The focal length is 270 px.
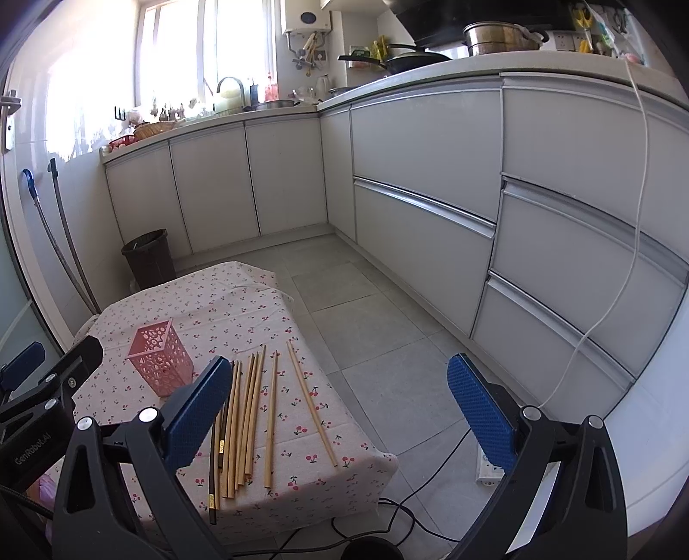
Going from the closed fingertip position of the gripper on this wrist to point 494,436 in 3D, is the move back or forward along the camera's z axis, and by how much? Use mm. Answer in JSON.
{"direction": "back", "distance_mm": 63}

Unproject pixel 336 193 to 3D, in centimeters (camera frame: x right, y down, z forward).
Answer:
(-2.1, -46.7, 129.9)

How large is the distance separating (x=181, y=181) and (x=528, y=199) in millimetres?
1406

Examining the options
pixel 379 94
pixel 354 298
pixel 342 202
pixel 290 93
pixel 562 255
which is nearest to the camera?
pixel 562 255

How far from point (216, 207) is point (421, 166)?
1052 millimetres

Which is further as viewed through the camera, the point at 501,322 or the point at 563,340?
the point at 501,322

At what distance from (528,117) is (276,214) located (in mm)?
1291

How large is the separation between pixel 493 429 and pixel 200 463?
34.9 centimetres

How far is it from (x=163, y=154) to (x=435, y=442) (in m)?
1.57

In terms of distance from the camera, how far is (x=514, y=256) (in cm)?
46.0

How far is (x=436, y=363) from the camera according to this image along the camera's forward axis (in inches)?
27.71

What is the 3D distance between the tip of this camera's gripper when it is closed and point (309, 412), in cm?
24.6

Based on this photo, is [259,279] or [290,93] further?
[290,93]

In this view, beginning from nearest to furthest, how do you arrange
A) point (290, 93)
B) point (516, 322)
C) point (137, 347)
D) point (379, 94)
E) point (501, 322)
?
point (137, 347)
point (516, 322)
point (501, 322)
point (379, 94)
point (290, 93)

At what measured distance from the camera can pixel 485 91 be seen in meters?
0.37

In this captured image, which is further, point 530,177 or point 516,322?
point 516,322

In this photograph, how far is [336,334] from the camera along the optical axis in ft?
2.78

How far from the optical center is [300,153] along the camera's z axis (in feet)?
4.19

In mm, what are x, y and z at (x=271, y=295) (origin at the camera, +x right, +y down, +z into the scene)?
(-155, 24, 590)

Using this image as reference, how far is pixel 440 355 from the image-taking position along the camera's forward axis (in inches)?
28.81

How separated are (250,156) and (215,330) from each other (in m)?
1.04

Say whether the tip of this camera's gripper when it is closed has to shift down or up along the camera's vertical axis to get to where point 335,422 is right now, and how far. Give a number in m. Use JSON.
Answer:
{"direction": "down", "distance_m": 0.143}

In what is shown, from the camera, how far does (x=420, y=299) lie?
0.91m

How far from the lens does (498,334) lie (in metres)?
0.55

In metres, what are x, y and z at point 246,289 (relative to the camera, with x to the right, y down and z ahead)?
(-0.224, 0.011, 0.610)

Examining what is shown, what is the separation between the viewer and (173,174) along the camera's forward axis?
1063 mm

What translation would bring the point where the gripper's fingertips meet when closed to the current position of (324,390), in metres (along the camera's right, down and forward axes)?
(-0.023, 0.115, 0.233)
